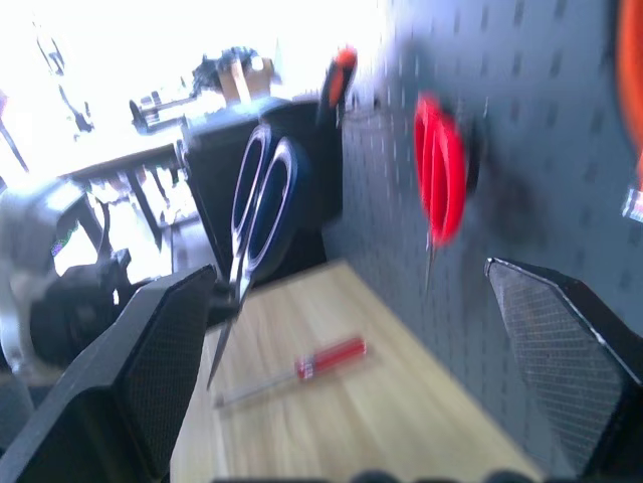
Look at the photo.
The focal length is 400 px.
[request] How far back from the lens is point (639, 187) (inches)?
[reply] 6.5 in
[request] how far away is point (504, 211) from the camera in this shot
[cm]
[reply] 24.7 cm
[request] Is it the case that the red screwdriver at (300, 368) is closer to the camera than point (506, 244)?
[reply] no
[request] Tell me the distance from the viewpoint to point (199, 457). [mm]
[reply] 386 mm
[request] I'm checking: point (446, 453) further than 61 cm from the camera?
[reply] no
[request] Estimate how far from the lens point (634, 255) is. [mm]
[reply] 177 mm
